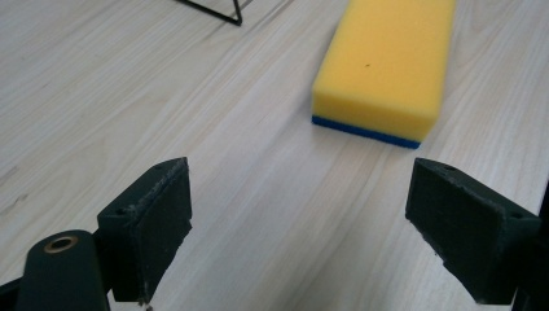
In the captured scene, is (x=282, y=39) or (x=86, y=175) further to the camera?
(x=282, y=39)

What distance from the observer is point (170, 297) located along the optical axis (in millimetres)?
148

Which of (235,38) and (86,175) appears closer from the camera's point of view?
(86,175)

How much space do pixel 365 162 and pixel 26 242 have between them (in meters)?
0.214

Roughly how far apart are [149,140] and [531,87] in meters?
0.265

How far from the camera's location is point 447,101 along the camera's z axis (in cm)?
19.0

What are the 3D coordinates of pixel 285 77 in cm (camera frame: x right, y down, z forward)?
(0.8, -6.0, 21.4)

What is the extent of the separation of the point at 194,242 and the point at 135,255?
0.333 ft

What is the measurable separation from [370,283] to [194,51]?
216mm

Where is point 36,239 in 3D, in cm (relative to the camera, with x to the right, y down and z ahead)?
(-14.6, 5.1, 17.1)

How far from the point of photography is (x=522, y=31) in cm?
21.5

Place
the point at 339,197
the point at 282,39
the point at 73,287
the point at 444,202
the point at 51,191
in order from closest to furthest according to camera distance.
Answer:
the point at 73,287 < the point at 444,202 < the point at 339,197 < the point at 51,191 < the point at 282,39

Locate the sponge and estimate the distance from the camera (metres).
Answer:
(386, 61), 0.166 metres

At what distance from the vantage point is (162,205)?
2.95 inches

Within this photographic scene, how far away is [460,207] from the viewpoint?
0.074 meters

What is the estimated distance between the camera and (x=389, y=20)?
0.183 meters

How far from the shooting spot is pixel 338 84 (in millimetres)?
160

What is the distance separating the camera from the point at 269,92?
208mm
